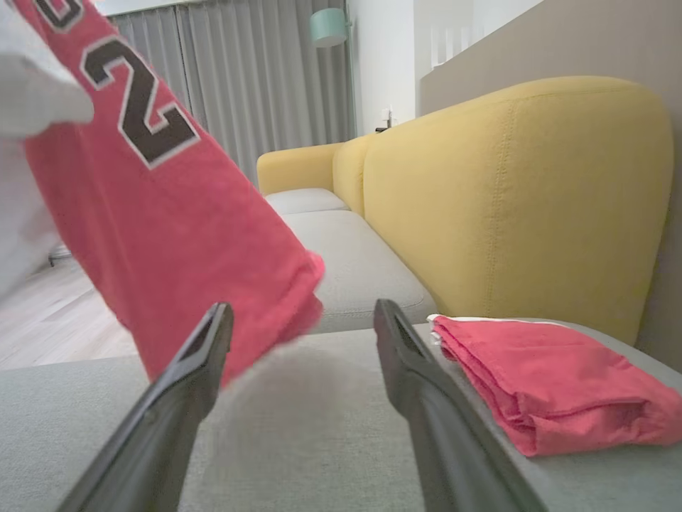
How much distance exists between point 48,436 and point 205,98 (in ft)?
12.006

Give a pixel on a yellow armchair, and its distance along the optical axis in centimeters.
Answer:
(518, 198), 57.0 centimeters

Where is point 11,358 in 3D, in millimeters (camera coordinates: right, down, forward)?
(-1270, 391, 1163)

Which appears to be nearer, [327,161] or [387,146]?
[387,146]

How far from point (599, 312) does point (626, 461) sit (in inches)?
17.25

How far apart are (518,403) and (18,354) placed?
1699 mm

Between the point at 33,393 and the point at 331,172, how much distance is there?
8.522 ft

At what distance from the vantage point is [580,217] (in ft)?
1.893

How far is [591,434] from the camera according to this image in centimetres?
25.0

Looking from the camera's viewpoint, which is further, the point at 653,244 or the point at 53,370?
the point at 653,244

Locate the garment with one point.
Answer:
[163,213]

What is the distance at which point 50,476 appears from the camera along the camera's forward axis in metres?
0.233

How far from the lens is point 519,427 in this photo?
26.9 centimetres

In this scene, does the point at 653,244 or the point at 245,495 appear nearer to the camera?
the point at 245,495

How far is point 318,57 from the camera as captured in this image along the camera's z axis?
134.58 inches

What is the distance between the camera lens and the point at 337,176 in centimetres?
248.7

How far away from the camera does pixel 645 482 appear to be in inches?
9.37

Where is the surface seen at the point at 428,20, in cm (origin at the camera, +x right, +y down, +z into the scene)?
(38.6, -104.8, 168.3)

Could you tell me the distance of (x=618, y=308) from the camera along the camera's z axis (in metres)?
0.629
